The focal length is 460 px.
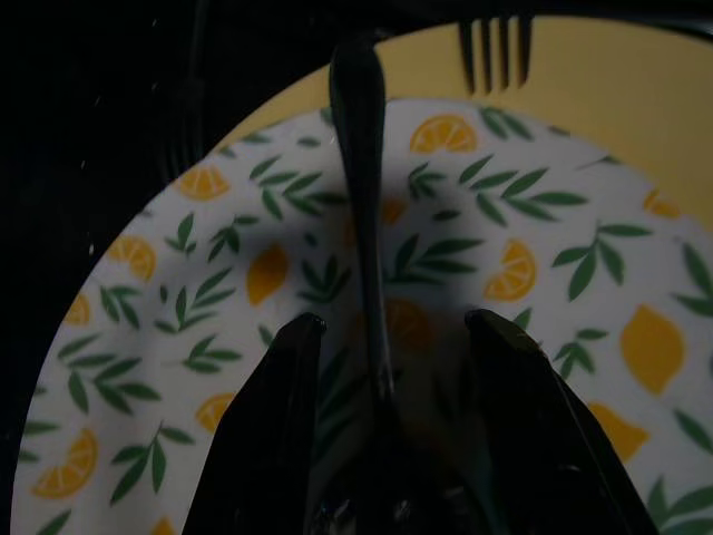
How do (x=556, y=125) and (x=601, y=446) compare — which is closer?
(x=601, y=446)

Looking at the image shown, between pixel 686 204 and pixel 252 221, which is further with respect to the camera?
pixel 252 221

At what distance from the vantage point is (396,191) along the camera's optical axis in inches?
5.03

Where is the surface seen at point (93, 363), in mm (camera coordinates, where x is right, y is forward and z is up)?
(-77, 130, -29)

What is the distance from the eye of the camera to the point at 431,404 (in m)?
0.108

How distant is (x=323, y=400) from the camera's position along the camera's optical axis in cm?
11.3

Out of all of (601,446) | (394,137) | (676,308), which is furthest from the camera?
(394,137)

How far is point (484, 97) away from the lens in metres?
0.131

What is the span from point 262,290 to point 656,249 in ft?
0.341

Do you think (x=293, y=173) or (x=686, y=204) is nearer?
(x=686, y=204)

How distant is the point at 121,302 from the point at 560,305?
12.4cm

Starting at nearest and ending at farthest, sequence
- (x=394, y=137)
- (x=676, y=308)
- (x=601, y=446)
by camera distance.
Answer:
(x=601, y=446)
(x=676, y=308)
(x=394, y=137)

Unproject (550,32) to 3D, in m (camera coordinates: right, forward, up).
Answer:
(0.053, 0.125, 0.064)

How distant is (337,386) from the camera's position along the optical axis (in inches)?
4.50

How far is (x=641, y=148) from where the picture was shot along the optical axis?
0.380ft

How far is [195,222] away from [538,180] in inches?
3.98

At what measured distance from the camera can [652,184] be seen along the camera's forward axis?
0.372 ft

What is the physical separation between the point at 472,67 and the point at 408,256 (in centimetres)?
6.0

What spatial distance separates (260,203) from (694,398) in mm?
121

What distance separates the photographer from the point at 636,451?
9.6 centimetres

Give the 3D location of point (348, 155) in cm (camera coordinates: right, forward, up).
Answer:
(-0.3, 13.2, 3.2)

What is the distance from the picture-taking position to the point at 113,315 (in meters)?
0.134

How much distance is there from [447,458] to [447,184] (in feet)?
0.233
